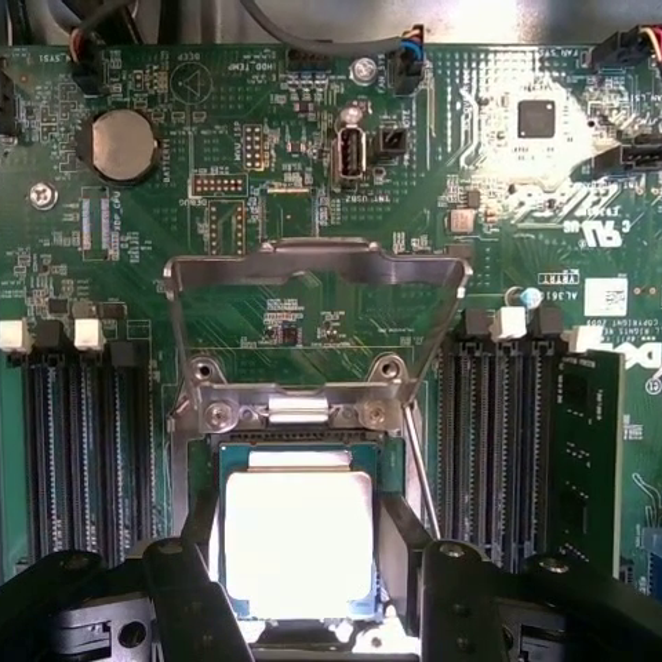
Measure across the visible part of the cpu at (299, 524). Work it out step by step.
Physical size ≈ 4.3 cm
Edges: (299, 472), (299, 618)
Apparent size = 618 - 472 = 146 px
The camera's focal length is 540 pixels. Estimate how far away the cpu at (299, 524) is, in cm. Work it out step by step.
Distance from the camera = focal length * physical size / apparent size = 540 * 4.3 / 146 = 15.9 cm
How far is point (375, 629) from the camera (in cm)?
16.4
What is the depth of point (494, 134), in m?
0.161
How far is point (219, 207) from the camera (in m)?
0.162
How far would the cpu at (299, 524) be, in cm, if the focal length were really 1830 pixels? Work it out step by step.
Distance from the camera = focal length * physical size / apparent size = 1830 * 4.3 / 146 = 53.9 cm
